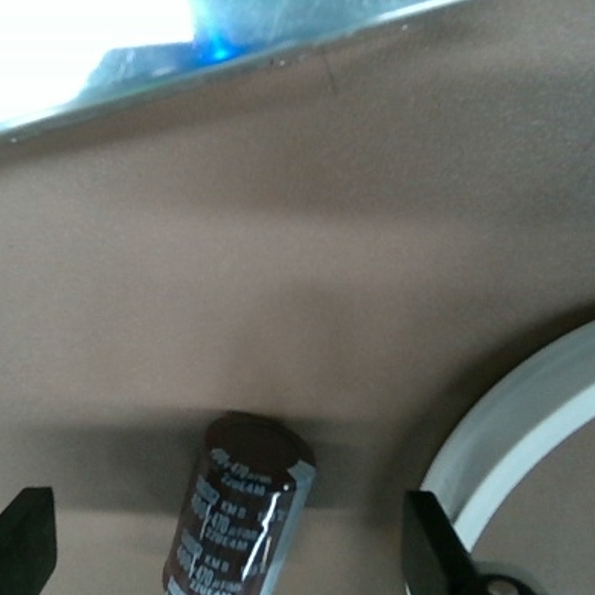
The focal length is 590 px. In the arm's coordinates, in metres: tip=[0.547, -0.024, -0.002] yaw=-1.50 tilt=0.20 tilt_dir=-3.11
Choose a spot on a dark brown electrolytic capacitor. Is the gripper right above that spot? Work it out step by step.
Dark brown electrolytic capacitor: pixel (252, 479)
Spot straight below the gripper: (228, 523)
Error right in the image ≈ 0.008 m
Error up in the image ≈ 0.028 m
Image right, in the arm's axes = (cos(yaw), sin(yaw)) = (cos(-1.50), sin(-1.50)) = (0.071, -0.997)
Image up, in the arm's axes = (-sin(yaw), cos(yaw)) = (0.997, 0.071)
Move = error right · image right + error up · image up = 0.008 · (0.071, -0.997) + 0.028 · (0.997, 0.071) = (0.028, -0.006) m
Target = tip + move = (0.547, -0.024) + (0.028, -0.006) = (0.575, -0.030) m
Length of the move = √(0.028² + (-0.006)²) = 0.029 m
Lined up (within 0.02 m)? 0.029 ≥ 0.02, so no
